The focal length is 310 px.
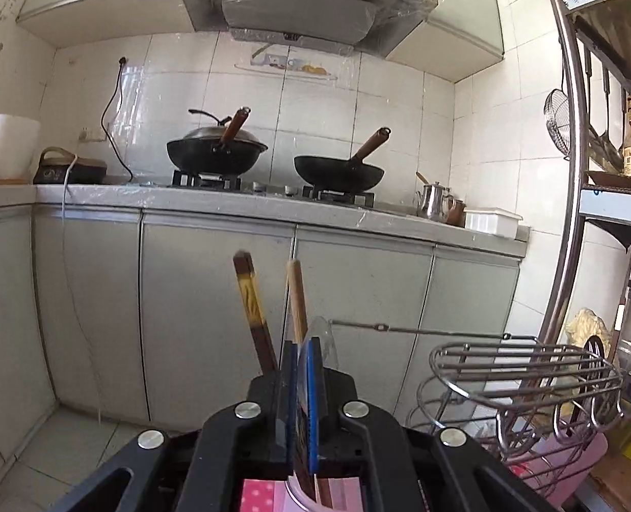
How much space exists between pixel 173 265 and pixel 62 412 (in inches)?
28.92

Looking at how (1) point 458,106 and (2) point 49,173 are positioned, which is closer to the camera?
(2) point 49,173

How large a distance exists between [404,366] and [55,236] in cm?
109.1

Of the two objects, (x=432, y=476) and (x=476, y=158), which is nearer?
(x=432, y=476)

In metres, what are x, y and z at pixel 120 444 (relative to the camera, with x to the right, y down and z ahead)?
(-0.603, 0.584, 0.702)

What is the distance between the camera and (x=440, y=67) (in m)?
1.203

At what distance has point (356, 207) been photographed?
0.841 meters

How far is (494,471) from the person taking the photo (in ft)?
0.165

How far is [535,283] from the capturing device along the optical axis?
835mm

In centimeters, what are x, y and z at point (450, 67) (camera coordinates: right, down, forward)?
(63.5, -87.9, 117.4)

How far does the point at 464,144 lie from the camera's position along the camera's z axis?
1280 millimetres

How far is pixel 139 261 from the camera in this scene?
27.74 inches

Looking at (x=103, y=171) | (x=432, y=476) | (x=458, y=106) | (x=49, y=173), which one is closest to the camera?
(x=432, y=476)

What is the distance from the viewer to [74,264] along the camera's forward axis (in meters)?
0.666

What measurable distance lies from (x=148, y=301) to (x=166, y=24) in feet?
3.854

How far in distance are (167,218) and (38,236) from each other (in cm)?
42.5

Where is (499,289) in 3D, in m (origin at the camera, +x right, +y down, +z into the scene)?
(0.607, 0.104, 0.904)

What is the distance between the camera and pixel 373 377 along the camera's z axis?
2.891 feet

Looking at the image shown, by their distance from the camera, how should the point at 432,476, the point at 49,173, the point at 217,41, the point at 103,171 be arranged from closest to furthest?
the point at 432,476 < the point at 49,173 < the point at 103,171 < the point at 217,41

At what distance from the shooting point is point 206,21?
1.037 meters

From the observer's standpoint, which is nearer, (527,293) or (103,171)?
(527,293)

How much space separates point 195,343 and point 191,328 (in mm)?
46

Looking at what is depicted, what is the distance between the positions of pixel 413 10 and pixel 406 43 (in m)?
0.229
